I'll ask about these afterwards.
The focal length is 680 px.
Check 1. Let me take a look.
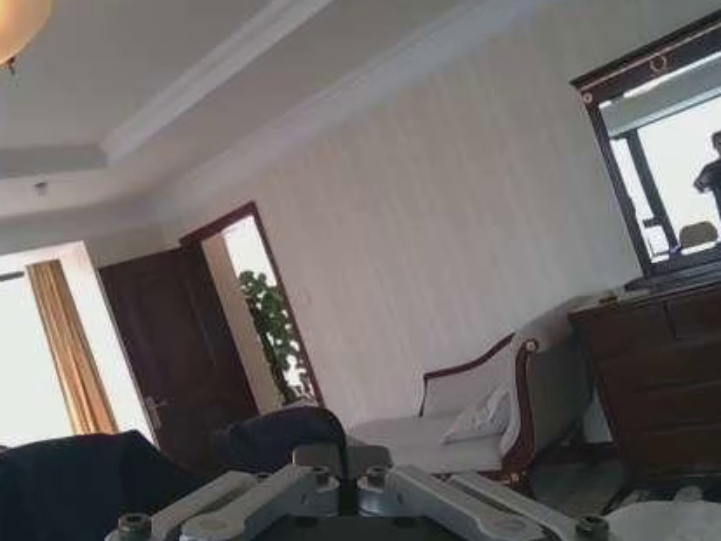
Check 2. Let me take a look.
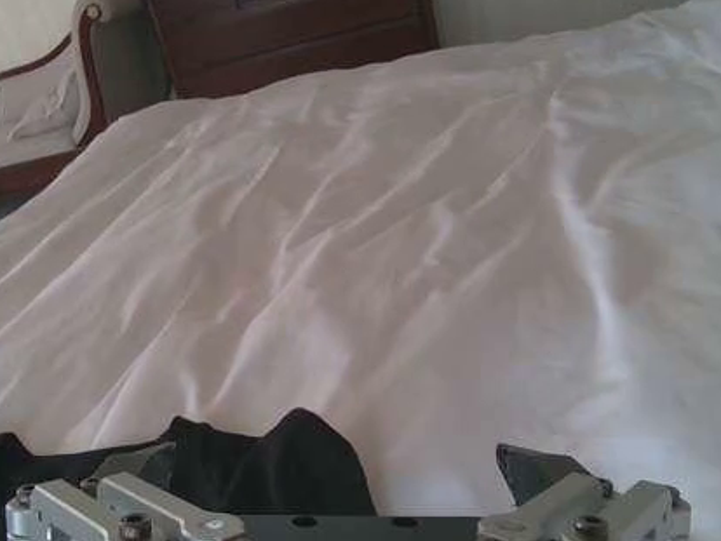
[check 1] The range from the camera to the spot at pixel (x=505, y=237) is 3.74 metres.
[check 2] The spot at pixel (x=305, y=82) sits 1.34 metres from the camera.
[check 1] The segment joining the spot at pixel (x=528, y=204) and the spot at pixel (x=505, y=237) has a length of 0.22 metres.
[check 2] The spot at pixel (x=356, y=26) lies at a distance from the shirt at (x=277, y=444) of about 2.60 metres.
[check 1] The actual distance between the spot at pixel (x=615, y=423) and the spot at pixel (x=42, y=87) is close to 2.95 metres.
